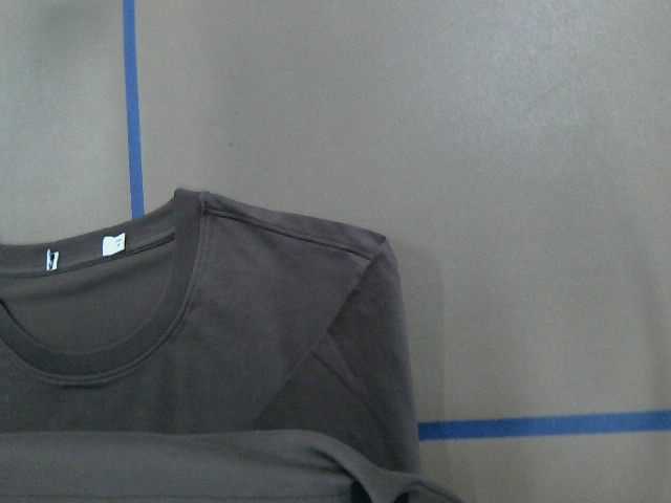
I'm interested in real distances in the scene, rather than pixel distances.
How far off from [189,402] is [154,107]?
0.671 ft

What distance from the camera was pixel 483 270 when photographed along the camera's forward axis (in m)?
0.27

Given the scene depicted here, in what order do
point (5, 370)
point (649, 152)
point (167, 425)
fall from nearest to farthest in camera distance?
point (649, 152) → point (167, 425) → point (5, 370)

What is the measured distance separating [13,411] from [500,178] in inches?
14.35

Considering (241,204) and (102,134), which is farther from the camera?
(102,134)

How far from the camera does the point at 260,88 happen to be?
0.32 meters

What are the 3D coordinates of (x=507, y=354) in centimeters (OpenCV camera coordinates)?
(9.3, 5.7, 26.5)

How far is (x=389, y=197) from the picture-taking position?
0.954ft

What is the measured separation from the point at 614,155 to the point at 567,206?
37 mm

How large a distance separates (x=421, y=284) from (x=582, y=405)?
0.10 m

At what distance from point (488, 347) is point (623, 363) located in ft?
0.22

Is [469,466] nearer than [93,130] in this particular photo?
Yes

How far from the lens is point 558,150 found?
270 mm

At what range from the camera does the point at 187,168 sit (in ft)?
1.08

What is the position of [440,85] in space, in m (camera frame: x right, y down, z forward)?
(0.062, -0.099, 0.291)

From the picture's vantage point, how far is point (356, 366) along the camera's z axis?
0.924ft

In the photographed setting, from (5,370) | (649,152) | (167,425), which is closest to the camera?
(649,152)

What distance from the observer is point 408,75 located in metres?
0.30

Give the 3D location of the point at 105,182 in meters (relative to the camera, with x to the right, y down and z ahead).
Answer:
(-0.165, -0.048, 0.346)

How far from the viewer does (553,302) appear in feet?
0.86

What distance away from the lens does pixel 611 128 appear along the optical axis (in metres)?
0.26

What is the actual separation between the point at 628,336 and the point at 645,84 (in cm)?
13.7
